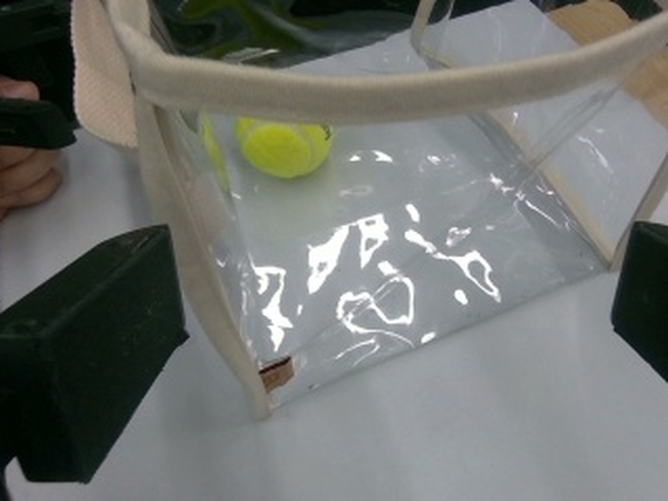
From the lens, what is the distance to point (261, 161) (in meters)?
0.318

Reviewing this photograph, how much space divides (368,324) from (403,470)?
0.276ft

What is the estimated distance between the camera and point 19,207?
0.349 m

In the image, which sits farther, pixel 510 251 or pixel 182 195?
pixel 510 251

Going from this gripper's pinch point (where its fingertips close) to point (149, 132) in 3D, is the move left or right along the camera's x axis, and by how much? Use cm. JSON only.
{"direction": "left", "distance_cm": 5.5}

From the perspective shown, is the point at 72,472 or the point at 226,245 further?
the point at 226,245

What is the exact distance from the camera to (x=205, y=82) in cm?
8.5

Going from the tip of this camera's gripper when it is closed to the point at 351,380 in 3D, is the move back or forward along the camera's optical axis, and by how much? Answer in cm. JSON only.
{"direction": "forward", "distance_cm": 15.2}

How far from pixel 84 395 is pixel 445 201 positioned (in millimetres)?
283

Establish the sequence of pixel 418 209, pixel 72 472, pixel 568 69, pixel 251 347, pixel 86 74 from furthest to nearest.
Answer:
1. pixel 418 209
2. pixel 251 347
3. pixel 86 74
4. pixel 568 69
5. pixel 72 472

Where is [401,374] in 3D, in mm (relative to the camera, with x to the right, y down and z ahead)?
(40, 73, 262)

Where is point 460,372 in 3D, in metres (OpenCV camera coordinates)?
(0.074, 0.071, 0.260)

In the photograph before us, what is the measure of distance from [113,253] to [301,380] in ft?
0.662

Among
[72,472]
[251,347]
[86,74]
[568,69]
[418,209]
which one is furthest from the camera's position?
[418,209]

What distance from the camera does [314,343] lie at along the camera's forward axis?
27.7 cm

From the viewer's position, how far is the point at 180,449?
0.254 meters

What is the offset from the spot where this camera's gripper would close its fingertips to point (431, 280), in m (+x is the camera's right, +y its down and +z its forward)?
(0.046, 0.011, 0.178)

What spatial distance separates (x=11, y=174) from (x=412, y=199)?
0.880 feet

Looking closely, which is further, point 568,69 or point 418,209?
point 418,209

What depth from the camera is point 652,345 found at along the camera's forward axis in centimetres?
8.0

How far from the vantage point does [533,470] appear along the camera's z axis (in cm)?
23.1

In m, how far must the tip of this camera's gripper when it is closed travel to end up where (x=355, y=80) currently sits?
0.050

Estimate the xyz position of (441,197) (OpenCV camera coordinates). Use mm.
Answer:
(77, -38, 321)

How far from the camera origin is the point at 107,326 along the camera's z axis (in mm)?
70

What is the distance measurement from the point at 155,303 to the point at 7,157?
284mm

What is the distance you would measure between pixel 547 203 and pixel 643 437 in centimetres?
15.6

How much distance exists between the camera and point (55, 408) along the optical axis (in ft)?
0.200
